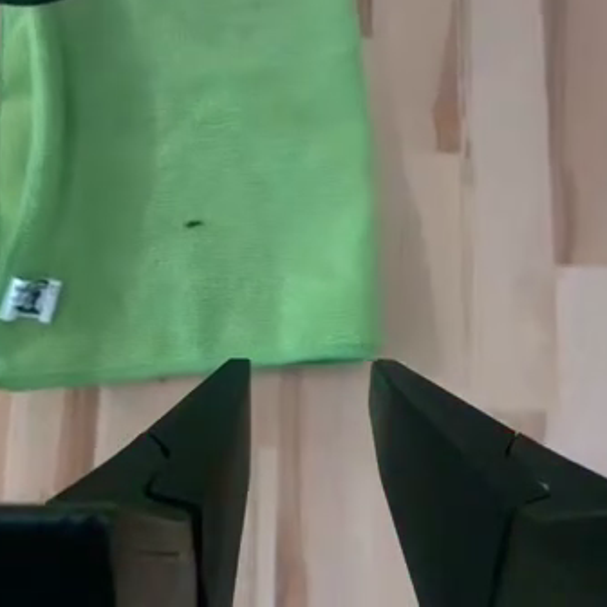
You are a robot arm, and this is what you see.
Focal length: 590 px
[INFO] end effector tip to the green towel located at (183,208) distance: 0.20 metres
